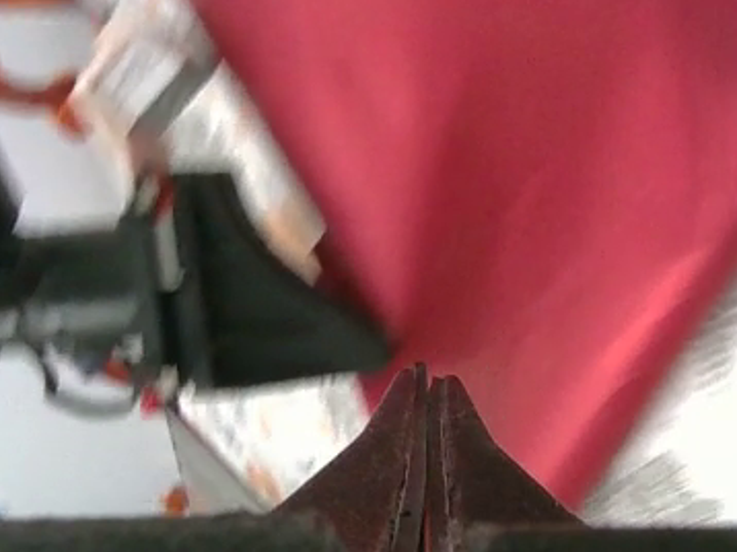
(1) Please determine whether the spot at pixel (659, 349) is closer to the camera than the spot at pixel (379, 291).
1: Yes
2: No
Solution: 1
(2) Any idea how far the spot at pixel (577, 287) is from the spot at pixel (204, 194)?
1: 12.7 cm
2: 39.6 cm
3: 18.5 cm
4: 27.1 cm
Solution: 3
(3) depth of the spot at pixel (138, 182)
1: 35.1 cm
2: 64.0 cm
Solution: 1
(4) the spot at pixel (577, 287) or the spot at pixel (204, 194) nearer to camera
1: the spot at pixel (204, 194)
2: the spot at pixel (577, 287)
Solution: 2
(5) Tell me how far into the scene the spot at pixel (225, 141) sits, measured from the camera.
1: 159.1 cm
2: 89.5 cm
3: 28.3 cm
4: 50.3 cm
Solution: 4
